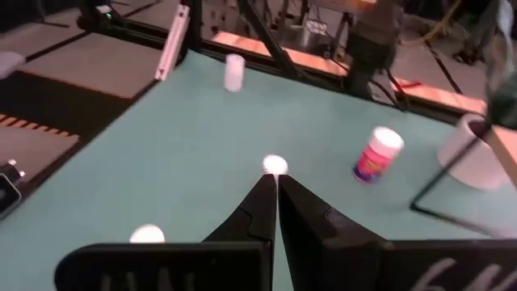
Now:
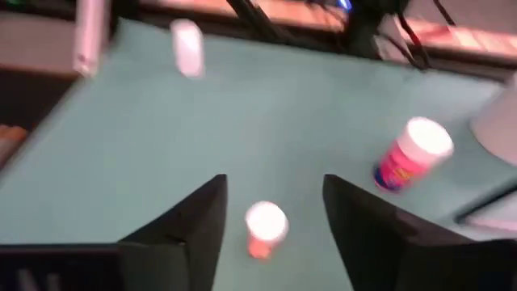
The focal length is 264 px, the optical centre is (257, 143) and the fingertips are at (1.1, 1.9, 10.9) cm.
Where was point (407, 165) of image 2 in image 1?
[376, 158]
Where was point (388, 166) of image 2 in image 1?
[363, 161]
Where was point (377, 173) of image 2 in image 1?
[355, 168]
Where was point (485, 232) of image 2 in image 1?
[427, 216]
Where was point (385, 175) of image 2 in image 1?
[361, 168]
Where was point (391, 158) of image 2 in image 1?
[365, 155]
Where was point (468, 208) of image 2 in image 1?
[415, 195]
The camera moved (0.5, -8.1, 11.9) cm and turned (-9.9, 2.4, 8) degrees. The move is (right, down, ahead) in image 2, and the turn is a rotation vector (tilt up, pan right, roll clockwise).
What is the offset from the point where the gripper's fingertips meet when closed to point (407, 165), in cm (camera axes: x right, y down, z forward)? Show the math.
Match in image 1: (376, 158)
Lens distortion: small
With the camera's turn undone = (376, 158) rotated by (9.9, -2.4, -8) degrees = (362, 97)
Parallax in y = 97 - 165 = -68 px
Pixels from centre = 97 - 143 = -46 px
Depth = (focal length * move down - pixels from centre * move ahead) / parallax = (264 * (-8.1) - (-46) * 11.9) / (-68) = (-2138.4 - (-547.4)) / (-68) = -1591 / (-68) = 23.4 cm
Right of the camera: about 13.5 cm
Down from the camera: about 1.9 cm
Offset = (right, down, depth) - fingertips = (13.5, 1.9, 23.4) - (1.1, 1.9, 10.9) = (12.4, 0.0, 12.5) cm
Would closing now pinch that exact spot? no
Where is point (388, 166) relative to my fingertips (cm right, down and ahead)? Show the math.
Match in image 1: (363, 161)
Lens distortion: small
With the camera's turn undone = (363, 161) rotated by (9.9, -2.4, -8) degrees = (349, 101)
Parallax in y = 101 - 166 = -65 px
Pixels from centre = 101 - 143 = -42 px
Depth = (focal length * move down - pixels from centre * move ahead) / parallax = (264 * (-8.1) - (-42) * 11.9) / (-65) = (-2138.4 - (-499.8)) / (-65) = -1638.6 / (-65) = 25.2 cm
Right of the camera: about 12.7 cm
Down from the camera: about 2.2 cm
Offset = (right, down, depth) - fingertips = (12.7, 2.2, 25.2) - (1.1, 1.9, 10.9) = (11.6, 0.3, 14.3) cm
Would closing now pinch that exact spot? no
